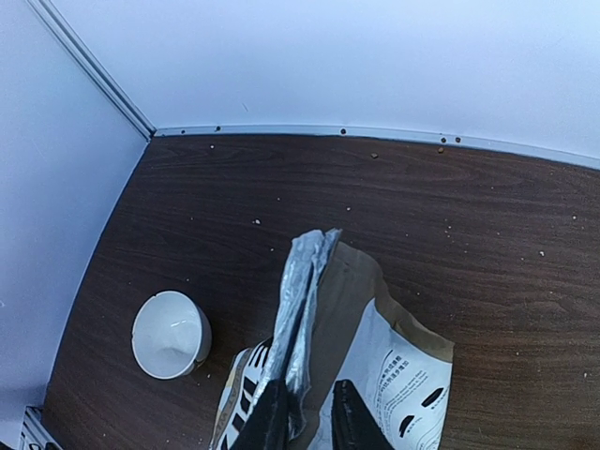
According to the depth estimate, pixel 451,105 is 0.424 m from the camera.
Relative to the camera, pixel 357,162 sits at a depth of 0.484 m.
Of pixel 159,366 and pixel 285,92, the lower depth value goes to pixel 159,366.
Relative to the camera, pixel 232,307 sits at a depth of 0.425 m.
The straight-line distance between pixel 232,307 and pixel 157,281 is 0.153 m.
